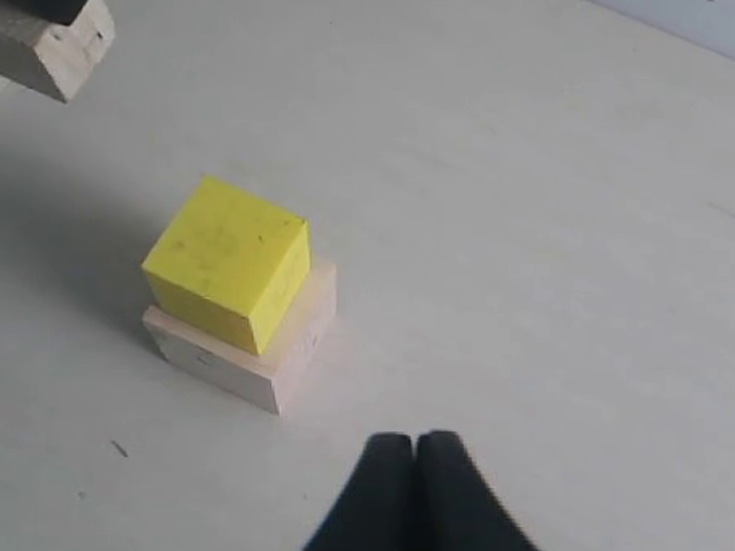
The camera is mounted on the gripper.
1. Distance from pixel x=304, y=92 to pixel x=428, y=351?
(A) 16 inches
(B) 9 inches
(B)
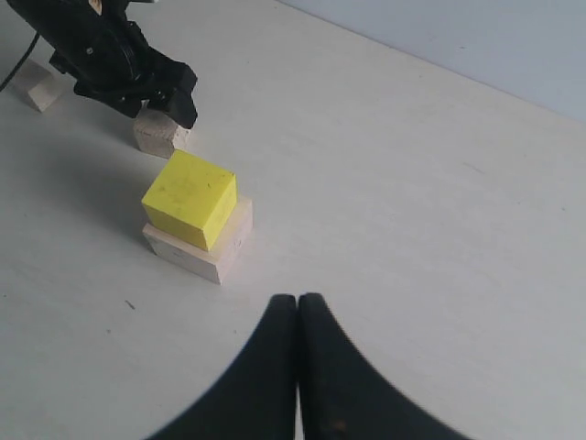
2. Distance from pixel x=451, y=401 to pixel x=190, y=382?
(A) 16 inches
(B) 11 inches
(B)
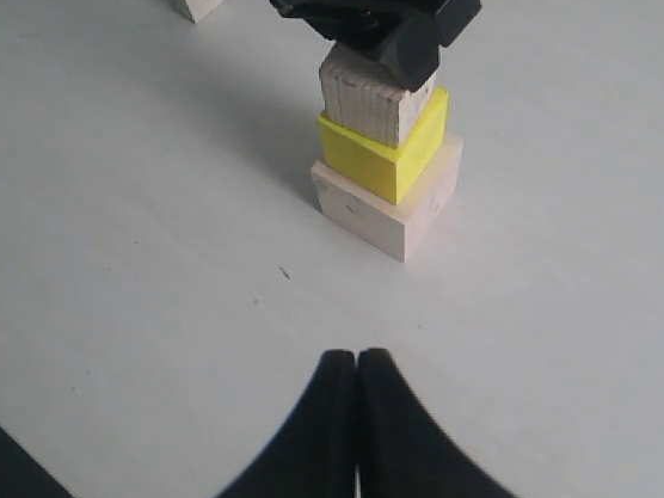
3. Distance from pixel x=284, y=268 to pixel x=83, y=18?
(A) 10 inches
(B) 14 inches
(B)
